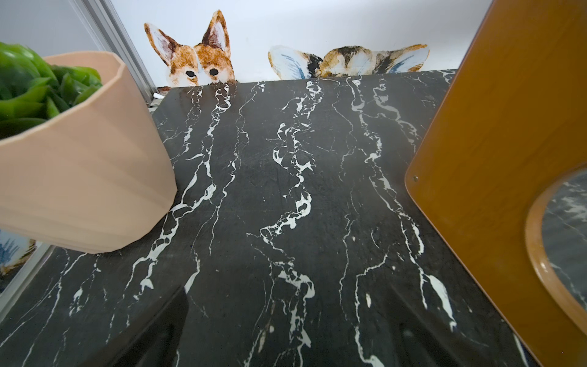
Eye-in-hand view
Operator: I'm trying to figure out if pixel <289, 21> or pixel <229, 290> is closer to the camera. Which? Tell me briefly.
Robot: Pixel <229, 290> is nearer the lens.
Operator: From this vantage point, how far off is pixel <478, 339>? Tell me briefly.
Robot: Roughly 13.5 cm.
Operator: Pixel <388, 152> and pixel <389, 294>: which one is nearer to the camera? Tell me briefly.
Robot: That would be pixel <389, 294>.
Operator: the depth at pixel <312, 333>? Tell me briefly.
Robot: Estimated at 14.2 cm.
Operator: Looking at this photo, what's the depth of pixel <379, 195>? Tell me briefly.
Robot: I'd say 21.0 cm.
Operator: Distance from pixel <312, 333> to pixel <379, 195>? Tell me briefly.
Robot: Best guess: 13.3 cm.
